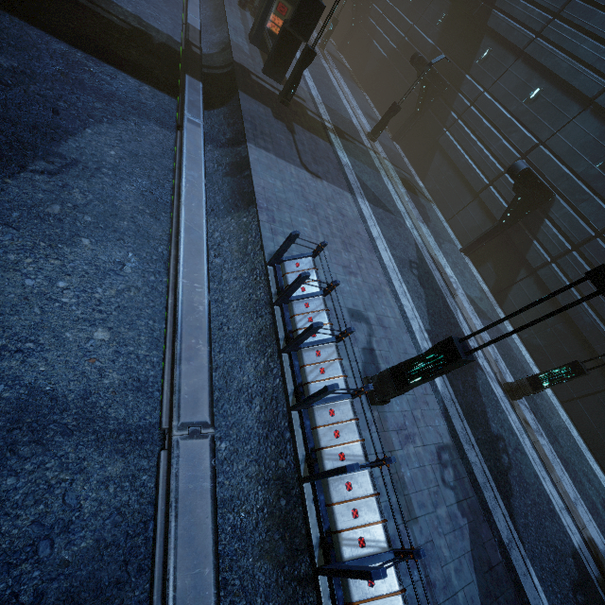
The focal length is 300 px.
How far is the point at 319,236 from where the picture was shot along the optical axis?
32.4ft

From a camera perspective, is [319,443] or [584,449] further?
[584,449]

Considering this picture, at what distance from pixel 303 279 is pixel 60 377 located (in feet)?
15.0

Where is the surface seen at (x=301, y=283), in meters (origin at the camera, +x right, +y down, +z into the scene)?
(-0.03, -0.41, 6.45)

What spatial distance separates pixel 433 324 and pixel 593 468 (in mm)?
9050

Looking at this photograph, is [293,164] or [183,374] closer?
[183,374]

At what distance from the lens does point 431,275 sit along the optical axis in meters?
13.5

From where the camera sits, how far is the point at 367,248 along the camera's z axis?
11.4 metres

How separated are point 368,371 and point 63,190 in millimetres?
8323

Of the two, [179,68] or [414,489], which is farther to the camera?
[179,68]

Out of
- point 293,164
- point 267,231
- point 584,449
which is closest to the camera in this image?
point 267,231

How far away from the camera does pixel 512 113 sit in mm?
18031

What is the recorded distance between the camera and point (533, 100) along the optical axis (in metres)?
17.0

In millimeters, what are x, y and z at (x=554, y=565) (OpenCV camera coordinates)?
(6379, 6667, 7660)

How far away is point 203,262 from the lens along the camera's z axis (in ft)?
23.2

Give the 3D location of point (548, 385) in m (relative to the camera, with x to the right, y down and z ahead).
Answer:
(8.66, 2.91, 10.64)

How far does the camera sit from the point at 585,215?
46.4 ft

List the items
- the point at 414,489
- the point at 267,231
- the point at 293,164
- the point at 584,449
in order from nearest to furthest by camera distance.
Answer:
the point at 414,489 < the point at 267,231 < the point at 293,164 < the point at 584,449

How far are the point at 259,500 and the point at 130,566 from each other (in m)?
1.98

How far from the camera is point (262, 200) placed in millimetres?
9156

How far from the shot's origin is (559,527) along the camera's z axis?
8.67 metres

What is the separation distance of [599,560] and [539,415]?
174 inches

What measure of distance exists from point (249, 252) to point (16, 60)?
811 centimetres
